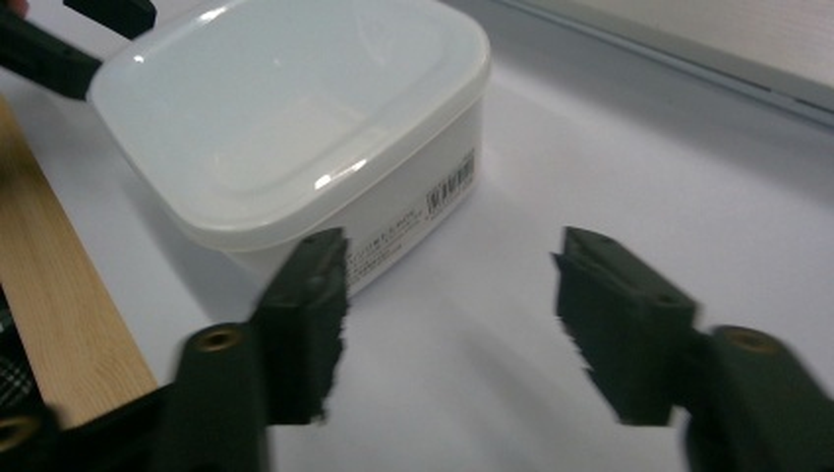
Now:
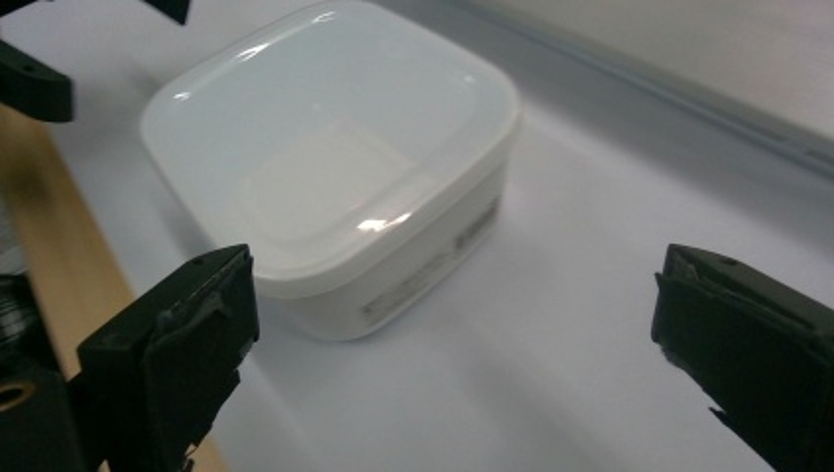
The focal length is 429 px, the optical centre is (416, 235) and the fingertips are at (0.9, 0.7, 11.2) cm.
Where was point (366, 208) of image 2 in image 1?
[322, 158]
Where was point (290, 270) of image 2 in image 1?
[243, 221]
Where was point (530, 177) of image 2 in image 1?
[510, 140]
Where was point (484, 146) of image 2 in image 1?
[450, 89]
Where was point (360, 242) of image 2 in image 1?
[315, 191]
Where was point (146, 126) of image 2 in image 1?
[99, 91]
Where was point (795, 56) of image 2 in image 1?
[781, 5]
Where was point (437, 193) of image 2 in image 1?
[396, 140]
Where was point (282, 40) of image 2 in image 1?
[244, 2]
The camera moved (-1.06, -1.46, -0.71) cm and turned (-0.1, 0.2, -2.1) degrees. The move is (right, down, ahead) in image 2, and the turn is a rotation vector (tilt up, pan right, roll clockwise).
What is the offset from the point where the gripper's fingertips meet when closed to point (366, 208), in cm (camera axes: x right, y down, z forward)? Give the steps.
Same point in image 1: (322, 158)
Lens distortion: small
With the camera's turn undone = (322, 158) rotated by (0.1, -0.2, 2.1) degrees = (323, 154)
Disparity in y = 154 - 208 = -54 px
Pixels from centre = 154 - 235 = -81 px
Depth = (focal length * move down - pixels from centre * move ahead) / disparity = (429 * (-1.46) - (-81) * (-0.71)) / (-54) = (-626.34 - 57.51) / (-54) = -683.85 / (-54) = 12.7 cm
Right of the camera = (x - centre x) * depth / focal length = (366 - 416) * 12.7 / 429 = -1.5 cm
Down from the camera = (y - centre y) * depth / focal length = (208 - 235) * 12.7 / 429 = -0.8 cm
From the fingertips = (right, down, depth) - fingertips = (-1.5, -0.8, 12.7) - (0.9, 0.7, 11.2) = (-2.4, -1.5, 1.5) cm
Between the fingers? no
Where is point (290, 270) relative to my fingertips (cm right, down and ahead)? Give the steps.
Same point in image 1: (243, 221)
Lens distortion: small
With the camera's turn undone = (243, 221) rotated by (0.1, -0.2, 2.1) degrees = (242, 214)
Disparity in y = 214 - 270 = -56 px
Pixels from centre = 214 - 235 = -21 px
Depth = (focal length * move down - pixels from centre * move ahead) / disparity = (429 * (-1.46) - (-21) * (-0.71)) / (-56) = (-626.34 - 14.91) / (-56) = -641.25 / (-56) = 11.5 cm
Right of the camera = (x - centre x) * depth / focal length = (290 - 416) * 11.5 / 429 = -3.4 cm
Down from the camera = (y - centre y) * depth / focal length = (270 - 235) * 11.5 / 429 = 0.9 cm
From the fingertips = (right, down, depth) - fingertips = (-3.4, 0.9, 11.5) - (0.9, 0.7, 11.2) = (-4.3, 0.2, 0.3) cm
Between the fingers? maybe
